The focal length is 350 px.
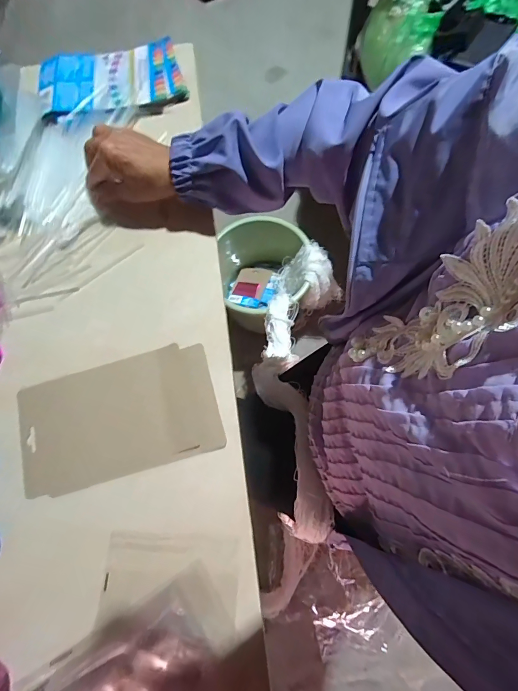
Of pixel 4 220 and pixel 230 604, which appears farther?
pixel 4 220

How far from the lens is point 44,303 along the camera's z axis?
16.20 inches

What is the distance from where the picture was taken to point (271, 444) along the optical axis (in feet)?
1.77

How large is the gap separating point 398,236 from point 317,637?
1.10 metres

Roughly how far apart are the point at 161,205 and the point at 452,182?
353mm

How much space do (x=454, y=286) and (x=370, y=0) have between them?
1086 mm

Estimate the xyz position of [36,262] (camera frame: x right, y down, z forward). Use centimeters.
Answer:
(-27.4, -10.3, 43.0)

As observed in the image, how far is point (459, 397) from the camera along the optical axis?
192 millimetres

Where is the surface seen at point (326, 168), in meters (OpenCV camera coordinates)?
(0.067, -0.177, 0.350)

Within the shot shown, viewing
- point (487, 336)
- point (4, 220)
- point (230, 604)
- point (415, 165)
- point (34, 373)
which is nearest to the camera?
point (487, 336)

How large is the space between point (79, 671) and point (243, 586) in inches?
5.91

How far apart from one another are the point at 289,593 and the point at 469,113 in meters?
1.14

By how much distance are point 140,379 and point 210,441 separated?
10.3 centimetres

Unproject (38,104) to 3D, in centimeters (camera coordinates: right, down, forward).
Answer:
(-29.3, -32.1, 46.3)

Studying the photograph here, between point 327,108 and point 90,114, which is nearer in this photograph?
point 327,108

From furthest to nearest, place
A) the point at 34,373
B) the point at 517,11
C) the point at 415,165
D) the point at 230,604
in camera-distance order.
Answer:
1. the point at 517,11
2. the point at 34,373
3. the point at 230,604
4. the point at 415,165

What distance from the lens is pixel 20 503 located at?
13.49 inches

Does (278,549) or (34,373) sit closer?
(34,373)

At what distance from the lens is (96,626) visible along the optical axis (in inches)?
12.12

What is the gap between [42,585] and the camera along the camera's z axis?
0.32m

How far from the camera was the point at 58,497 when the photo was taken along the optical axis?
34.5cm

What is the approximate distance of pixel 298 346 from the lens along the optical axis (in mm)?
1159

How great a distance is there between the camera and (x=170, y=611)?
0.31 meters
